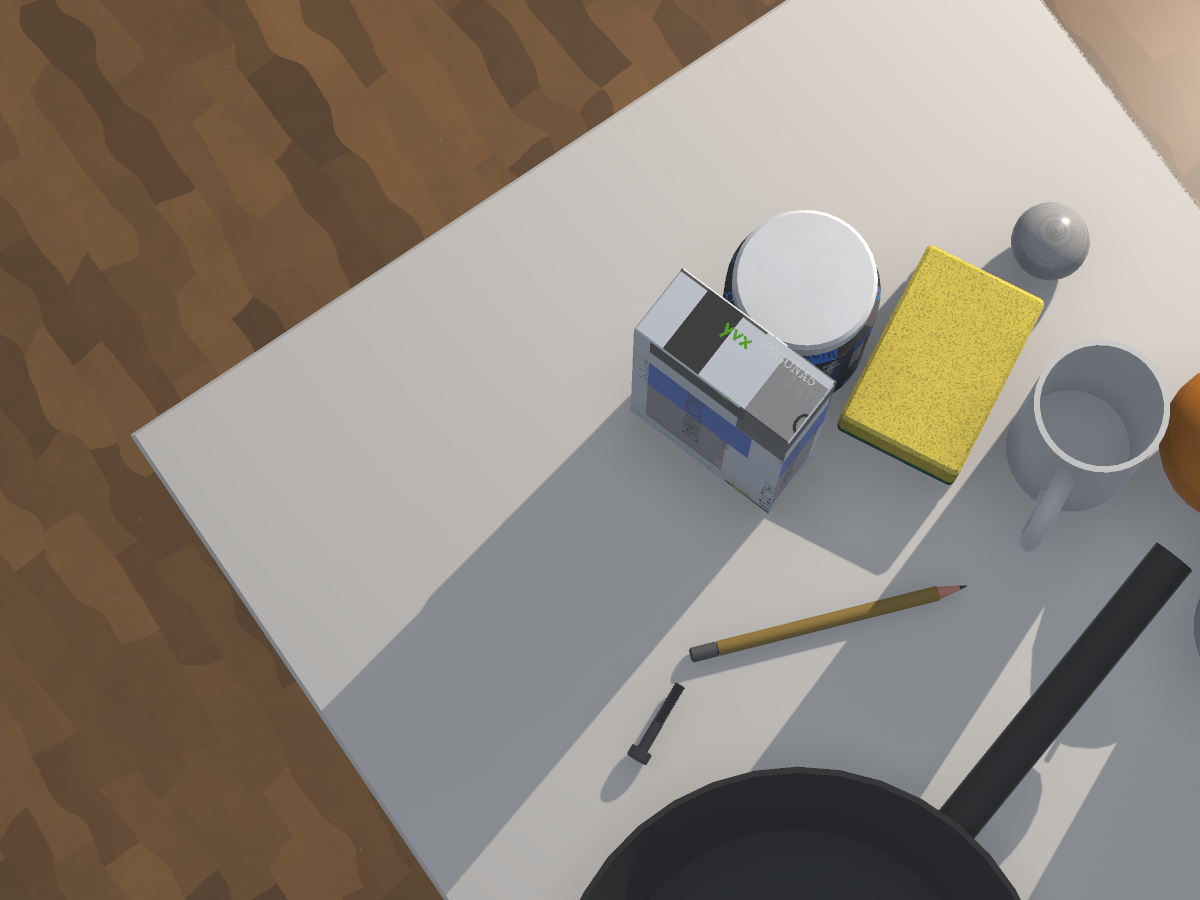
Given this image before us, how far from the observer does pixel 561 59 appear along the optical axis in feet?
8.33

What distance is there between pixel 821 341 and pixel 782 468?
0.210 feet

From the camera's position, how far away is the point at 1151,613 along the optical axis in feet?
4.86

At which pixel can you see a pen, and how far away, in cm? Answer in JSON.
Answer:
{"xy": [821, 622], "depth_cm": 154.1}

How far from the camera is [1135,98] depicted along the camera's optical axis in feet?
8.30

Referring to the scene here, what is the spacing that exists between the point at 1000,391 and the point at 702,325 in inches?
8.39

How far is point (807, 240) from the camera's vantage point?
1.47m

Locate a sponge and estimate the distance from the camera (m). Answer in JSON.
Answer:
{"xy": [940, 365], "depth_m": 1.545}

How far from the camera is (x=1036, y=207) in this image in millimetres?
1560

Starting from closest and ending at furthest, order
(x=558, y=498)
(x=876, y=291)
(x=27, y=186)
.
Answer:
(x=876, y=291) → (x=558, y=498) → (x=27, y=186)

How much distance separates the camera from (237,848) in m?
2.41

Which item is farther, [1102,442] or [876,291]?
[1102,442]

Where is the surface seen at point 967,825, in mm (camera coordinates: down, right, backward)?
(181, 177, -1484)

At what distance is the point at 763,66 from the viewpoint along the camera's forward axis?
160.8cm

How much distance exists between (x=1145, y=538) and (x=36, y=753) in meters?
1.14

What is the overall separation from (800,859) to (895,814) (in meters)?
0.06

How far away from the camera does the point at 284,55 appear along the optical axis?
253.9cm

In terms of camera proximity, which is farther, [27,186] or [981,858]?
[27,186]

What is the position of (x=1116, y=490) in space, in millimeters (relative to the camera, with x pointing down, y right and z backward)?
(20, 257, -1534)
